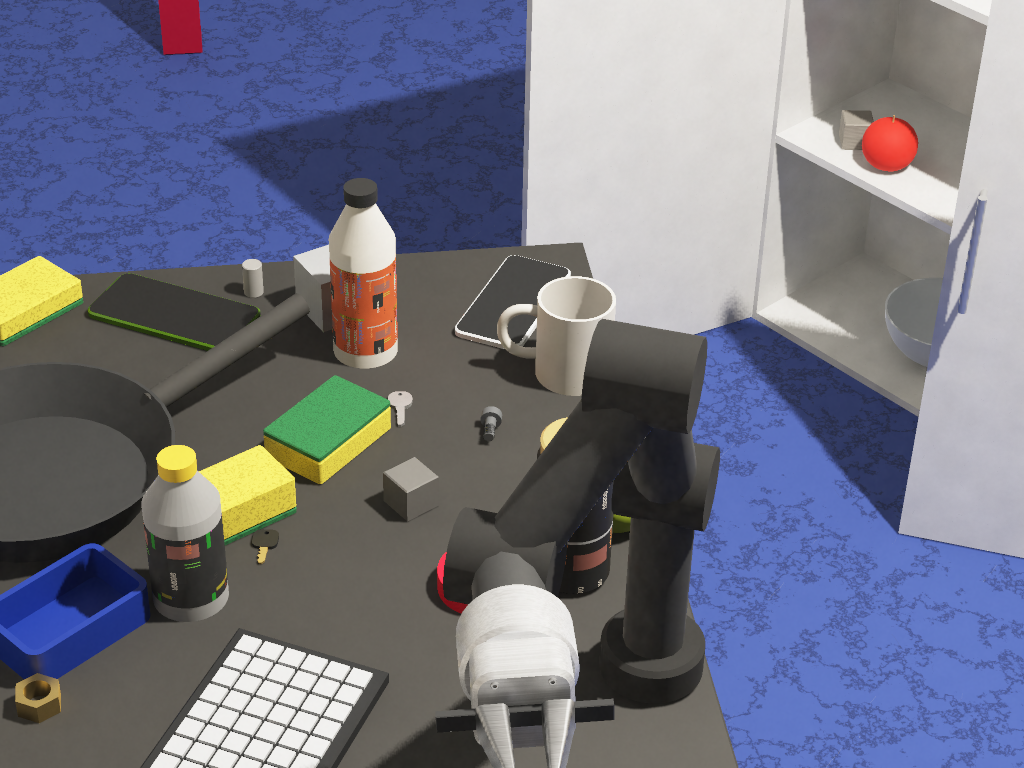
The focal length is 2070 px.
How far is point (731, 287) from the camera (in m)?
3.050
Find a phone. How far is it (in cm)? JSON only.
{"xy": [171, 311], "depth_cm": 198.3}
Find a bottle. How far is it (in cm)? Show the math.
Location: (184, 539)
Opposite edges: (145, 537), (222, 528)
Size in the image = sqrt((222 - 145)^2 + (537 - 528)^2) = 78 px
True size: about 6.0 cm
Depth = focal length * true size / size in the image = 2070 * 6.0 / 78 = 159.2 cm
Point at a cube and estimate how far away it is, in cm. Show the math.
Location: (411, 489)
Opposite edges: (385, 501), (436, 476)
Size in the image = sqrt((436 - 385)^2 + (501 - 476)^2) = 57 px
True size: about 5.1 cm
Depth = focal length * true size / size in the image = 2070 * 5.1 / 57 = 185.2 cm
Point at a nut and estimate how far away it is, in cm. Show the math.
Location: (36, 689)
Opposite edges: (38, 673), (38, 722)
Size in the image = 722 - 673 = 49 px
True size: about 3.9 cm
Depth = focal length * true size / size in the image = 2070 * 3.9 / 49 = 164.8 cm
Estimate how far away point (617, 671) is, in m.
1.589
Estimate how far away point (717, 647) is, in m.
2.556
